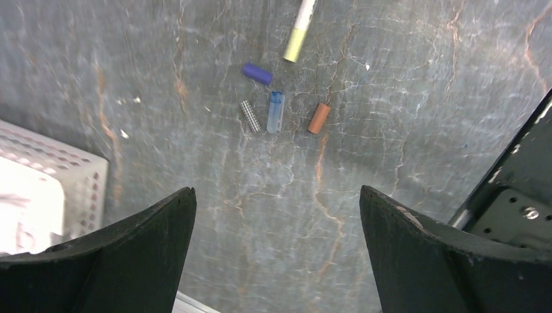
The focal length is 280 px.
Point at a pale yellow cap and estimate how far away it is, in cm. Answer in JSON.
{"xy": [297, 34], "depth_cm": 27.5}
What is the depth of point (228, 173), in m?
0.332
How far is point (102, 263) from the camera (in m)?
0.070
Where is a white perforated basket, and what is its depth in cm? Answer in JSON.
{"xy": [73, 166], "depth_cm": 30.8}
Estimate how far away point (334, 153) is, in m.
0.307
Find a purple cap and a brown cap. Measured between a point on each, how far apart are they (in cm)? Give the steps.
Purple cap: pixel (254, 72), depth: about 28.5 cm
Brown cap: pixel (323, 110), depth: about 28.6 cm
Offset across the image: about 8.0 cm
Depth offset = 28.6 - 28.5 = 0.1 cm
Distance = sqrt(offset across the image^2 + depth offset^2) = sqrt(8.0^2 + 0.1^2) = 8.0 cm
